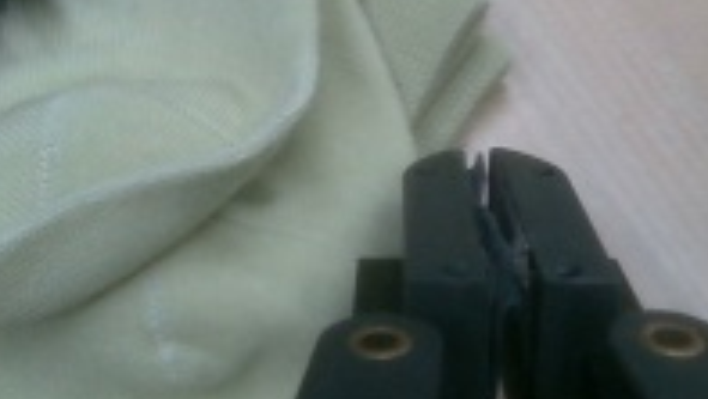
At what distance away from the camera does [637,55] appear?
5.06 inches

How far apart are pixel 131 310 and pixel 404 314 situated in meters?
0.052

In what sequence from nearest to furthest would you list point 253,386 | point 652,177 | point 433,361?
1. point 433,361
2. point 253,386
3. point 652,177

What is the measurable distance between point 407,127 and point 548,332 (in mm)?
48

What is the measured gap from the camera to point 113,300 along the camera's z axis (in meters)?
0.110

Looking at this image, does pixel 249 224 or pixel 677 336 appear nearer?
pixel 677 336

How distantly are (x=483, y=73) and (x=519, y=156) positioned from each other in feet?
0.130

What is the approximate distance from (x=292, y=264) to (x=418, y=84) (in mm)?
36

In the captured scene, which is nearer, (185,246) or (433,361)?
(433,361)

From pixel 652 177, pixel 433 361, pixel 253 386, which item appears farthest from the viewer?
pixel 652 177

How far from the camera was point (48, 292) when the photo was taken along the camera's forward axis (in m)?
0.103

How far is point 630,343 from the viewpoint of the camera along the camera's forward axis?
62 millimetres

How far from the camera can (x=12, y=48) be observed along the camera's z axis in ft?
0.400

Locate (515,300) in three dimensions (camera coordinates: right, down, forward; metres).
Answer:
(0.015, 0.009, 0.074)

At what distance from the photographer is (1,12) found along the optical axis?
0.123 meters

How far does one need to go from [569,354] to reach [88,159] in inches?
2.65

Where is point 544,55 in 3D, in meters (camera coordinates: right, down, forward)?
(0.032, -0.024, 0.130)

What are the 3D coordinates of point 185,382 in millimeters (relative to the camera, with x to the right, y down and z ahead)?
(-21, 22, 99)

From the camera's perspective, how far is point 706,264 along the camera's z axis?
11.6 centimetres

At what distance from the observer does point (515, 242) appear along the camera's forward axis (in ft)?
0.253

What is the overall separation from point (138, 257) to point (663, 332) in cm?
6.9

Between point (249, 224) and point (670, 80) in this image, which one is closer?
point (249, 224)

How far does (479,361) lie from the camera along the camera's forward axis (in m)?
0.070
